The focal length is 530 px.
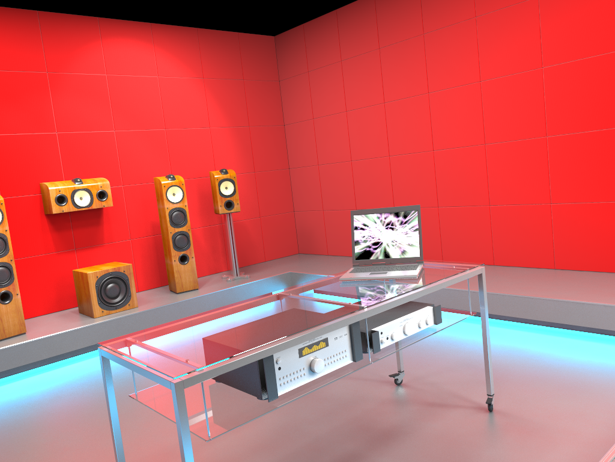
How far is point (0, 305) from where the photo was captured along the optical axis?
12.3ft

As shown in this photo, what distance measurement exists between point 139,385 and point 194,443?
96 centimetres

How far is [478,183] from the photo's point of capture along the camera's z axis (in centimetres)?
441

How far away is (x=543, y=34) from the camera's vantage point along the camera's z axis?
3.85 m

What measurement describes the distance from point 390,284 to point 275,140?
13.5ft

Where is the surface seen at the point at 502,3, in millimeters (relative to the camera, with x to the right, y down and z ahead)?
(1480, -1716, 4032)

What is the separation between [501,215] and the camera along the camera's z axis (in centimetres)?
431

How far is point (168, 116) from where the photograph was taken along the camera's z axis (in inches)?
204

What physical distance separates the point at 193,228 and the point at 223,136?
103 centimetres

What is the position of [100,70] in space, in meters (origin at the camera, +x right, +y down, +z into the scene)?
(-1.84, -1.43, 4.74)

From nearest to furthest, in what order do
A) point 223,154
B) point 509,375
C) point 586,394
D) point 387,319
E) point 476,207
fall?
point 387,319, point 586,394, point 509,375, point 476,207, point 223,154

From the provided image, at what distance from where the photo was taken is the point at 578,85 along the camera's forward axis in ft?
12.2

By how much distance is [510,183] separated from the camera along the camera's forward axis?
4210mm

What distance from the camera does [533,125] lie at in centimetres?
401

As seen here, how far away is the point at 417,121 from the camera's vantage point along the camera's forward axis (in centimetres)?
478

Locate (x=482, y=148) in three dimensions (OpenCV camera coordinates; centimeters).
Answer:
(143, -67, 434)

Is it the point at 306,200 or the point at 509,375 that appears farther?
the point at 306,200

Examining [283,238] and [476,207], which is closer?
[476,207]

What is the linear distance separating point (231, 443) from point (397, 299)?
1080 mm

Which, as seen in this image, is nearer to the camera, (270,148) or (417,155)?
(417,155)

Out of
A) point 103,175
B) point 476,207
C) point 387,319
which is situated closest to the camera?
point 387,319

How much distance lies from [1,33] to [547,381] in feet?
15.1

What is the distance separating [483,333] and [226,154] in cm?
381
